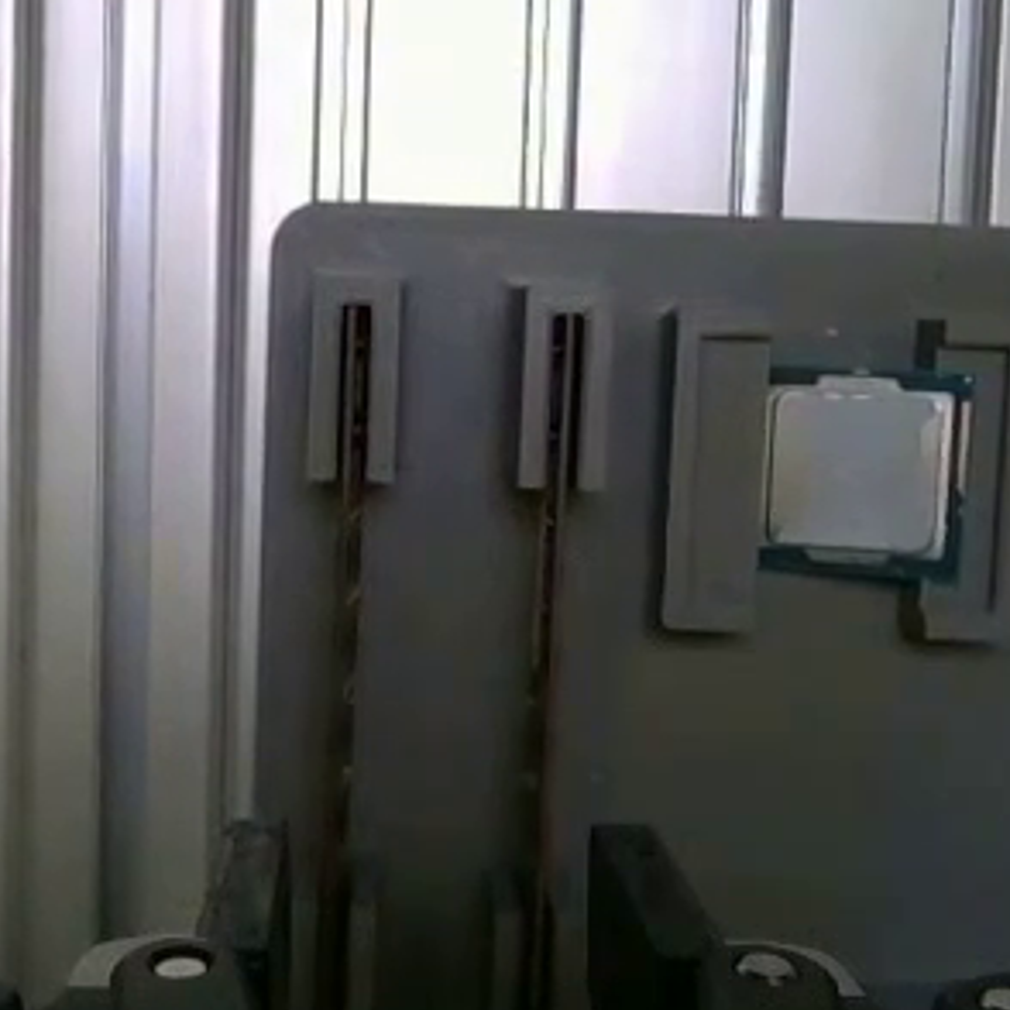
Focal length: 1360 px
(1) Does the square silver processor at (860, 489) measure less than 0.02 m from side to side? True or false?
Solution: False
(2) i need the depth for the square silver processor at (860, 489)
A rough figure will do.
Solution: 24 cm
